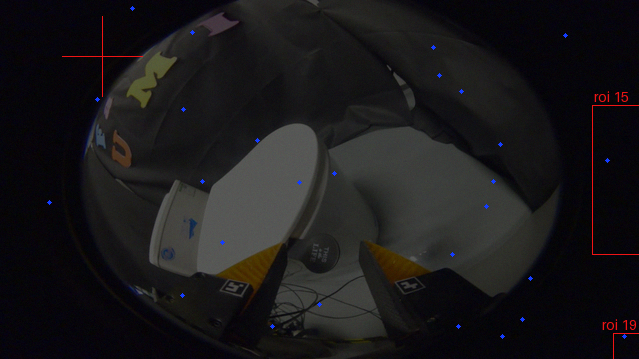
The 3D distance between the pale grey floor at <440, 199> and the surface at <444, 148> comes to 11 in.
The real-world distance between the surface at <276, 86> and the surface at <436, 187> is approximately 36 in.
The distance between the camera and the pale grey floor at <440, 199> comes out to 17 in.
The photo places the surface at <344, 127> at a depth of 38 in.
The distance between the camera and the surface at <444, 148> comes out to 21 in.
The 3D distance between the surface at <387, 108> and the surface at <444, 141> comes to 15 in.
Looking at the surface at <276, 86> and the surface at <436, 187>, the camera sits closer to the surface at <436, 187>.
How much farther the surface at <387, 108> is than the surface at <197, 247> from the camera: 16 in.
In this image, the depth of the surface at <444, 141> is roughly 21 in.
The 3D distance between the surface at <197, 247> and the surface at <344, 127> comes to 40 in.
